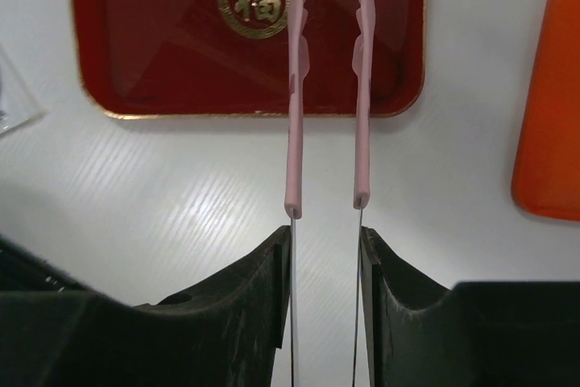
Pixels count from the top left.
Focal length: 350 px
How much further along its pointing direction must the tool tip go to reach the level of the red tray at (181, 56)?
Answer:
157 mm
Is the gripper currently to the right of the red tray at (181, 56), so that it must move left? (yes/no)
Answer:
yes
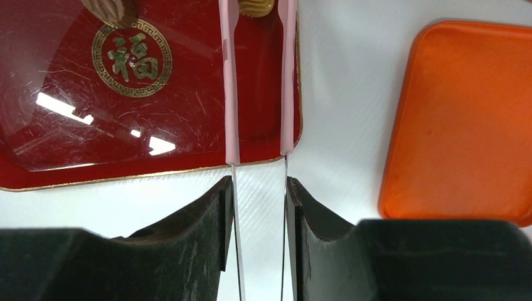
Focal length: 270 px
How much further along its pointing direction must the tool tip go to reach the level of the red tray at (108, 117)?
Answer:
69 mm
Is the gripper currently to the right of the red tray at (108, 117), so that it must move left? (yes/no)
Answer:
yes
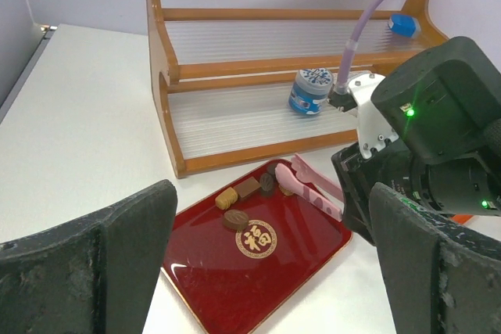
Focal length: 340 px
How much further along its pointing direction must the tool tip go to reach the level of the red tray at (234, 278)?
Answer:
54 mm
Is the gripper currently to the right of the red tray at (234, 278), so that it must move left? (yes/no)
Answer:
yes
